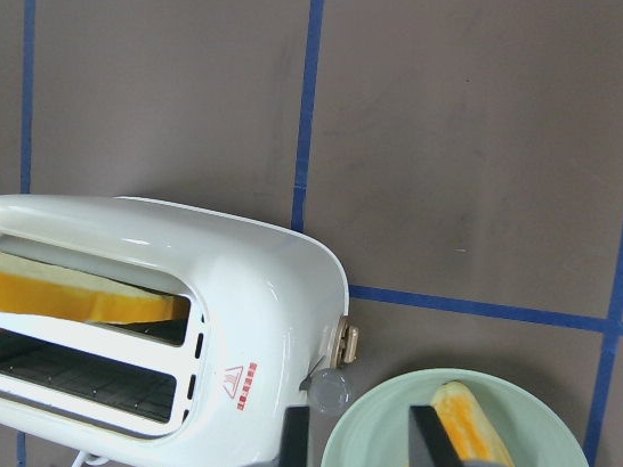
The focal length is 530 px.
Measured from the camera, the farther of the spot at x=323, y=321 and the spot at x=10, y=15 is the spot at x=10, y=15.
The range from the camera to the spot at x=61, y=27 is 441 millimeters.
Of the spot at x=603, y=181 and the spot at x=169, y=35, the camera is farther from the spot at x=169, y=35.
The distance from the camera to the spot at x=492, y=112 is 377 millimeters.
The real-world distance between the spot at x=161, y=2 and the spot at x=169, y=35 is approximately 26 millimeters.
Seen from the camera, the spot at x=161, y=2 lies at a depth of 421 millimeters.
